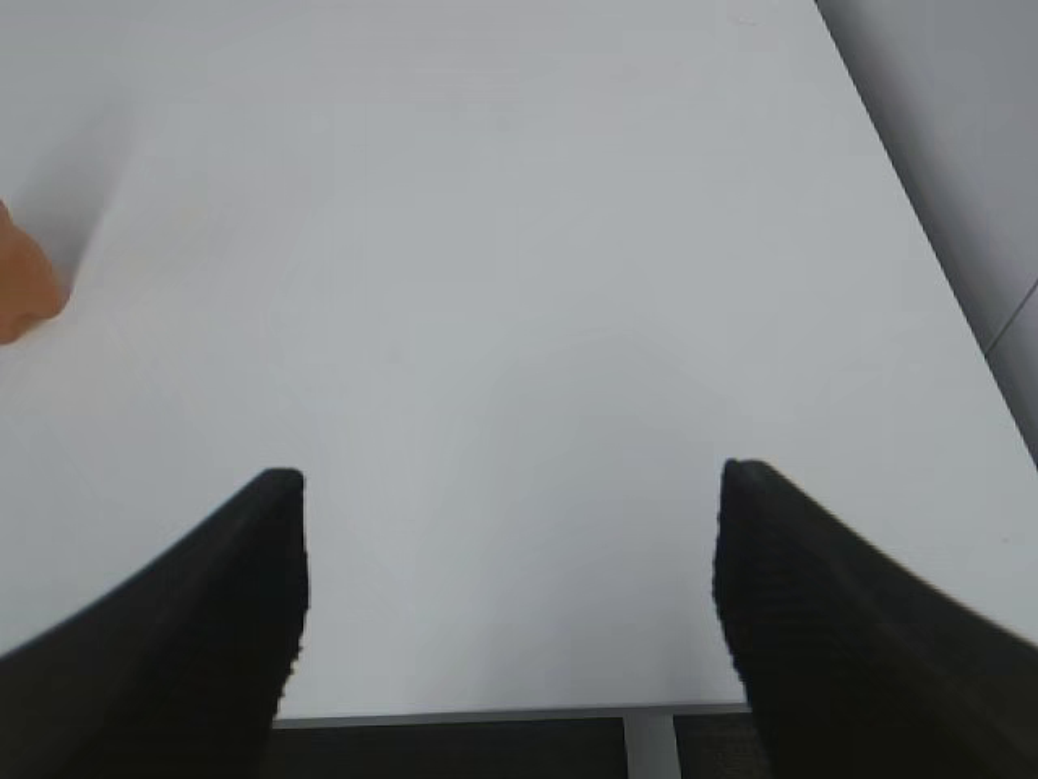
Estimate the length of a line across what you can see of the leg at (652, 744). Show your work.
Actual size ≈ 2.3 cm
Endpoints: (625, 747), (675, 743)
Size in pixels = √((675 - 625)² + (747 - 743)²) = 50 px
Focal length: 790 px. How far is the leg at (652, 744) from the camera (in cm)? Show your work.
Distance from the camera = focal length × actual size / size in pixels = 790 × 2.3 / 50 = 36.3 cm
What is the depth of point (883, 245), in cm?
48.6
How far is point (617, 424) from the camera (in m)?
0.412
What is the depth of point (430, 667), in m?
0.342
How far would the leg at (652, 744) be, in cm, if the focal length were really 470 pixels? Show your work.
Distance from the camera = focal length × actual size / size in pixels = 470 × 2.3 / 50 = 21.6 cm
